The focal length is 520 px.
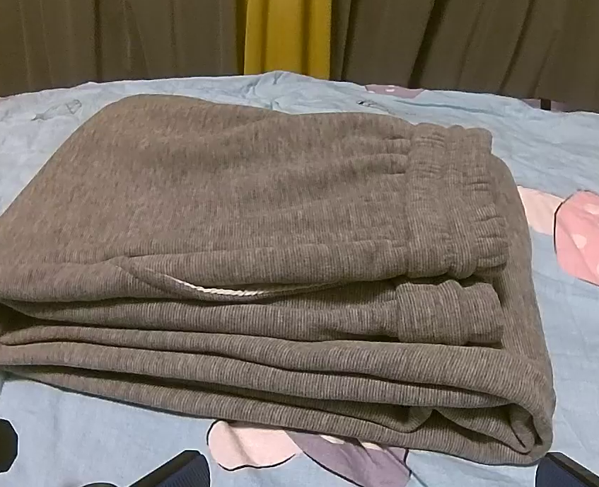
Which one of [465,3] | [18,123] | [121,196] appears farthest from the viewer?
[465,3]

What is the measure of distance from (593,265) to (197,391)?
0.951 feet

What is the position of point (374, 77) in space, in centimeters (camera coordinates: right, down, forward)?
(18.0, -43.1, 131.6)

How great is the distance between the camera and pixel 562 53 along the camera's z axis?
3.883ft

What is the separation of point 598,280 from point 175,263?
28.3cm

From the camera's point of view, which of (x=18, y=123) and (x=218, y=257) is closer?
(x=218, y=257)

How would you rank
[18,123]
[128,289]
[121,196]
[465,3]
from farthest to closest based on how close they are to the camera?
[465,3] > [18,123] > [121,196] > [128,289]

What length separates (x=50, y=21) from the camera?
1297 millimetres

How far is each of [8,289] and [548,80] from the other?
4.389 ft

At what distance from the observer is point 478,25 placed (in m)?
1.205

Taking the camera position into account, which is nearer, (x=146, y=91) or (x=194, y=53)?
(x=146, y=91)

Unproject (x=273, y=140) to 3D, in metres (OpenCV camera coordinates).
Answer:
(-0.018, -0.069, 0.354)

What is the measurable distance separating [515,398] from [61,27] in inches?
59.45

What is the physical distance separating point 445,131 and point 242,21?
1069 millimetres

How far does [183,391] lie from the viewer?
237mm

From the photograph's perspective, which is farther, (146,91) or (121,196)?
(146,91)

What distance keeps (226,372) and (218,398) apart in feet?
0.051

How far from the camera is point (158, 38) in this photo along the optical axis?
1295 millimetres

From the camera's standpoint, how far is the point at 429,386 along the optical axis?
0.712ft

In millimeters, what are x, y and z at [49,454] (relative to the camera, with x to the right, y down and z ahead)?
(-123, 94, 220)

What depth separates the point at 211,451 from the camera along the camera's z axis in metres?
0.222

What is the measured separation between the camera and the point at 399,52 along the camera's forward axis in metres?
1.271

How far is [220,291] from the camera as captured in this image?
9.30 inches
